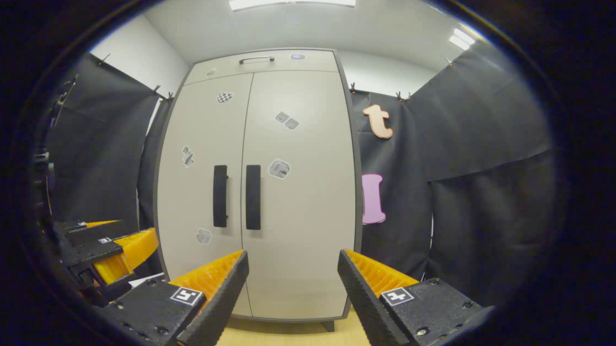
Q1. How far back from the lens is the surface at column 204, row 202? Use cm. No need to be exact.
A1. I'd say 35 centimetres.

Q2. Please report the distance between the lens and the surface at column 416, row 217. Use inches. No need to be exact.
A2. 37 inches, roughly.

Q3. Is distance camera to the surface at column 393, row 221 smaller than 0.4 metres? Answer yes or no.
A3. no

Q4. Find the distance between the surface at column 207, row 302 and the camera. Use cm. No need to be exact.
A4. 6 centimetres from the camera.

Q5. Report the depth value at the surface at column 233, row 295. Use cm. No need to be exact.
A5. It's 8 centimetres away.

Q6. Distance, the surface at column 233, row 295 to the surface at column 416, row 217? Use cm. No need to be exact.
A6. I get 115 centimetres.

